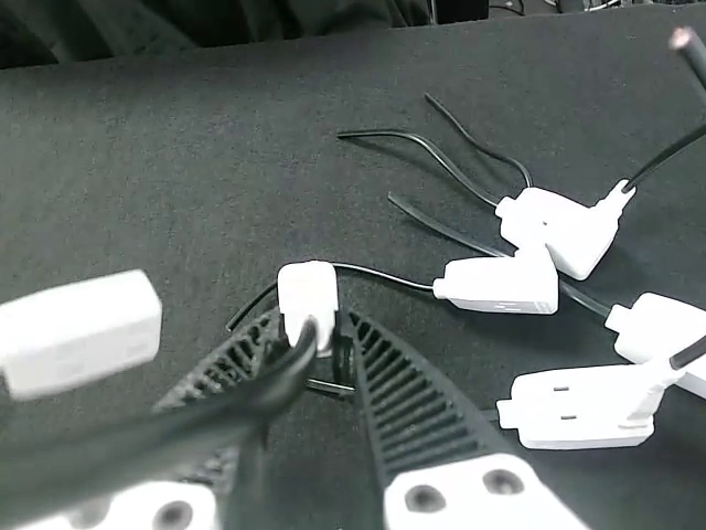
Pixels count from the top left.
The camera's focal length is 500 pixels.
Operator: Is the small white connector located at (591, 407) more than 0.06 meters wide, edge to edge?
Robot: no
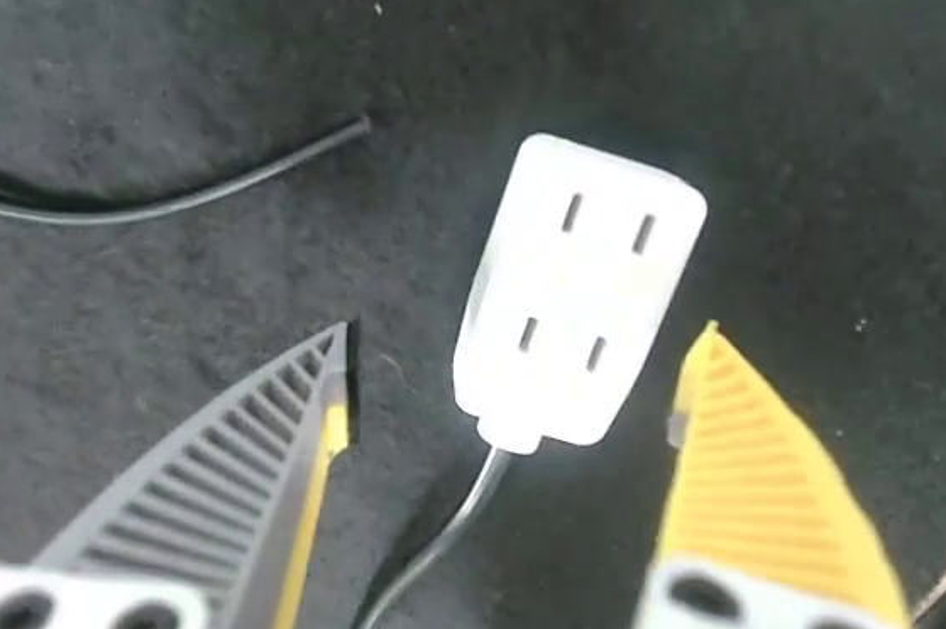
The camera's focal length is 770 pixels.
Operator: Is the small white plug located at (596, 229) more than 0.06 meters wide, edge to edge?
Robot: no
